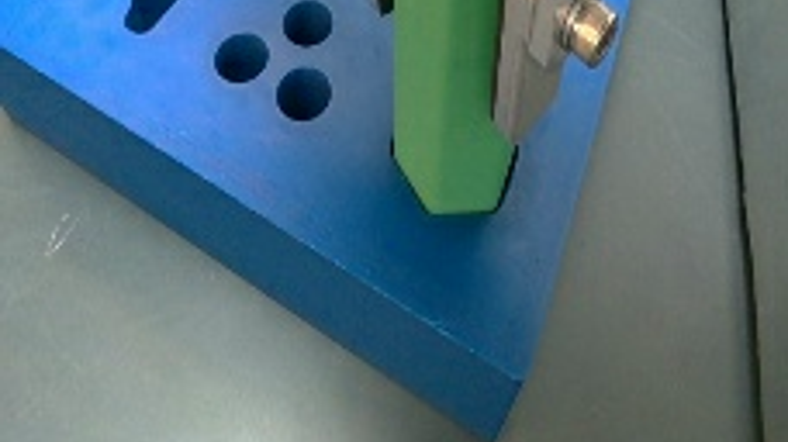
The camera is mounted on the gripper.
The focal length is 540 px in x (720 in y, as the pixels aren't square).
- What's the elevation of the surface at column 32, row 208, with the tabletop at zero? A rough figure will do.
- 0 in
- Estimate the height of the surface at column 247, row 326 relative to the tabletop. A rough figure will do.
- 0 in
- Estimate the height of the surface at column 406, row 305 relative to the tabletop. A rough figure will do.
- 2 in
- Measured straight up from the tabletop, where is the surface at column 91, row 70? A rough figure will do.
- 2 in
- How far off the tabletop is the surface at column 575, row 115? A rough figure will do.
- 2 in
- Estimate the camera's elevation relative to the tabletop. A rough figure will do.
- 8 in
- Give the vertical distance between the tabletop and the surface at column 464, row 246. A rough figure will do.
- 2 in
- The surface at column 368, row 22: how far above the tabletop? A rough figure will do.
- 2 in
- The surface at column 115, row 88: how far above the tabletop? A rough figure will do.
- 2 in
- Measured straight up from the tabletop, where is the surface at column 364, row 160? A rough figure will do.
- 2 in
